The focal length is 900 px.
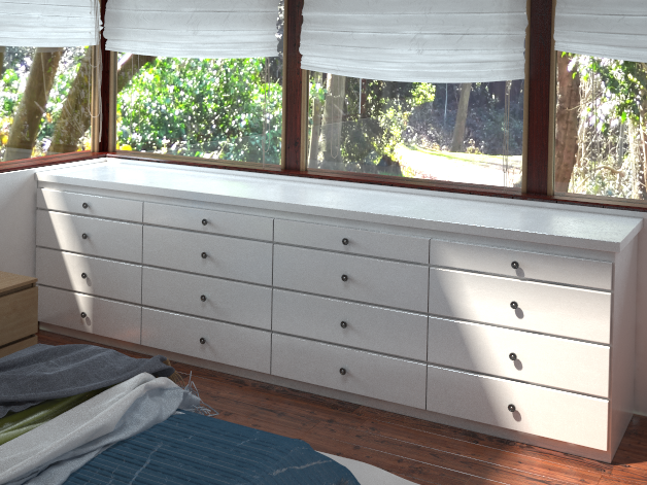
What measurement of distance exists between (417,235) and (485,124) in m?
0.83

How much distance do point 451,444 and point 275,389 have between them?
913mm

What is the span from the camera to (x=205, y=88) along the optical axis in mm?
5202

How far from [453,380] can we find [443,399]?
10 centimetres

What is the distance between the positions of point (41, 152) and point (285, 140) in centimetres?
144

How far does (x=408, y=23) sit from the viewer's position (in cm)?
447

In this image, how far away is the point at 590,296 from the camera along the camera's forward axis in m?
3.68

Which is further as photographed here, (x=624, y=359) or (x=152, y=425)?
(x=624, y=359)

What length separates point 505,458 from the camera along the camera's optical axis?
3.82m

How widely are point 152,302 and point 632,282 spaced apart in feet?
7.57

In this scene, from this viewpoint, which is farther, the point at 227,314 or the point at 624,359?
the point at 227,314

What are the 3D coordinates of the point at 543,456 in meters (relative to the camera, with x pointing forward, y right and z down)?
(3.85, 0.87, 0.83)

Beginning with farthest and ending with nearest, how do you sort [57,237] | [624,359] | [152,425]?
[57,237], [624,359], [152,425]

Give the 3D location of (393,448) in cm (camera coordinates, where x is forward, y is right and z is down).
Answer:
(388, 28, 81)

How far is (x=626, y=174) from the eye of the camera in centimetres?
421

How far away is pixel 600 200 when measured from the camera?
4.28 m

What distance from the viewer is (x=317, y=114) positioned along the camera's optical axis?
4892mm

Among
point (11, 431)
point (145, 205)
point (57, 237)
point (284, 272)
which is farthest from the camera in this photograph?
point (57, 237)

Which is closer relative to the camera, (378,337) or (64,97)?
(378,337)

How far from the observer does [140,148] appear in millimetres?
5502

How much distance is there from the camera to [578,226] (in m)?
3.88

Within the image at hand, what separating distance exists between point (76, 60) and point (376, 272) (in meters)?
2.43

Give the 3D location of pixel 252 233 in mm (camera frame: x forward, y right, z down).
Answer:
(4366, -337, -48)
